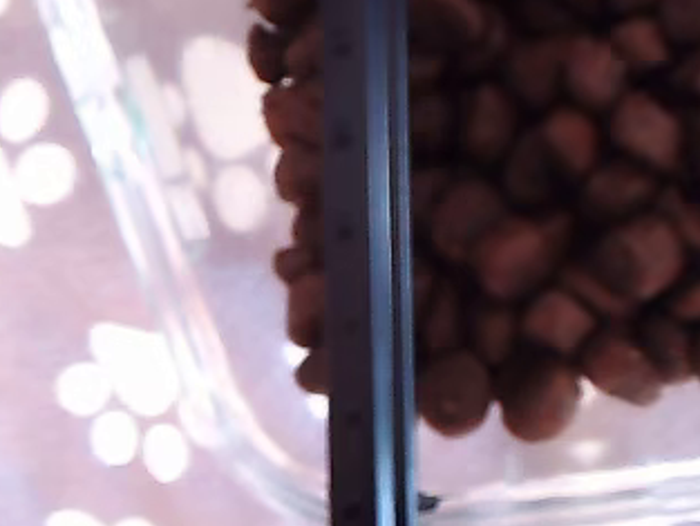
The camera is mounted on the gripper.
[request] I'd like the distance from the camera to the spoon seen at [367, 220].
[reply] 10.0 centimetres
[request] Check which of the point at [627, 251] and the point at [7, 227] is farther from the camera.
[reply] The point at [7, 227]
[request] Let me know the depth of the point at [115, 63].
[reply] 16.8 centimetres
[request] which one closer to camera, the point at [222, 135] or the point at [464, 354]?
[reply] The point at [464, 354]
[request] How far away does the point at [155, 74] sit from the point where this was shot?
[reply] 16.8 centimetres
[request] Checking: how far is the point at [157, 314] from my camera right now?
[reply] 18.2 centimetres
